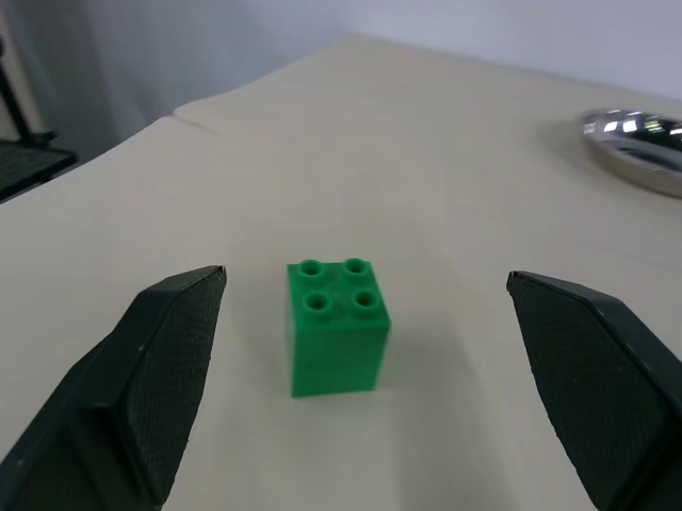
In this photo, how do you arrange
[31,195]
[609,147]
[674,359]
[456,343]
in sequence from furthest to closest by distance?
1. [609,147]
2. [31,195]
3. [456,343]
4. [674,359]

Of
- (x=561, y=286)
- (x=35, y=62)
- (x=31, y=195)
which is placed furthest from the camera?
(x=35, y=62)

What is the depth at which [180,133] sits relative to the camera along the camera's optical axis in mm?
334

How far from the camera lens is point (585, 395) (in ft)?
0.24

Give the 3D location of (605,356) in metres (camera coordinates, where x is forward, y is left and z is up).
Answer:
(0.068, -0.043, -0.016)

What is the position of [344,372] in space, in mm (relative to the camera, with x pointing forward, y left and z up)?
(151, -1, -41)

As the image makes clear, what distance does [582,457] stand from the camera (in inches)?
2.82

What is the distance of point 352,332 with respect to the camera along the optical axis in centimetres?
13.9

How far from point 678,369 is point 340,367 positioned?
0.340 feet

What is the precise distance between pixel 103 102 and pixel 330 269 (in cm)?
93.0

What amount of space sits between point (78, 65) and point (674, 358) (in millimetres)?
1051

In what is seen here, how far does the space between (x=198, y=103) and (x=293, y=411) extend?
0.33 metres

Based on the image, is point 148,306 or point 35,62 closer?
point 148,306

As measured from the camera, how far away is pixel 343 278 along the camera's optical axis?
0.509ft

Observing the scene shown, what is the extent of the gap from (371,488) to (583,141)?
0.40m

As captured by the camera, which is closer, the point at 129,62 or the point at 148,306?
the point at 148,306

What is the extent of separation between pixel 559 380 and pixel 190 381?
7.0cm

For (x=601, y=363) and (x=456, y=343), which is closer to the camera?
(x=601, y=363)

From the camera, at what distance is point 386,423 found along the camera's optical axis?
15.0cm

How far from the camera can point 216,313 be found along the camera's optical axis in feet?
0.32

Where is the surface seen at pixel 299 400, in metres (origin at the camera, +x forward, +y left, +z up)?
(0.154, 0.015, -0.053)

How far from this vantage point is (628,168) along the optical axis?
0.35m

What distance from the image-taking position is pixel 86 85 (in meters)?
0.85
